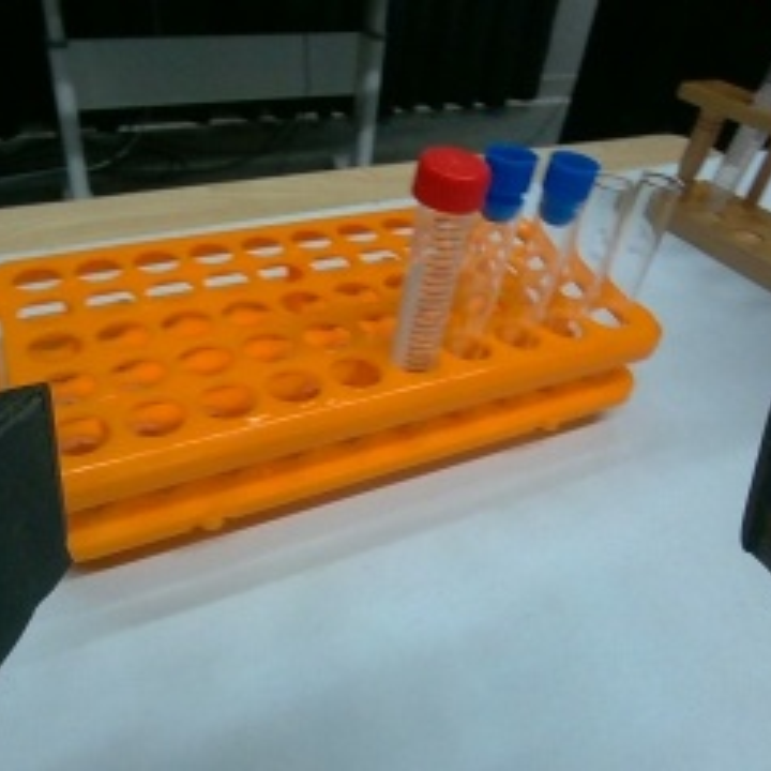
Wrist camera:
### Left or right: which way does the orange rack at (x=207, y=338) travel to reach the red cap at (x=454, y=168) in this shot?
Right

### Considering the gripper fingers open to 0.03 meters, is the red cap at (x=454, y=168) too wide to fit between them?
No

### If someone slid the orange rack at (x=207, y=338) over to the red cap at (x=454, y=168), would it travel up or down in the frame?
Up

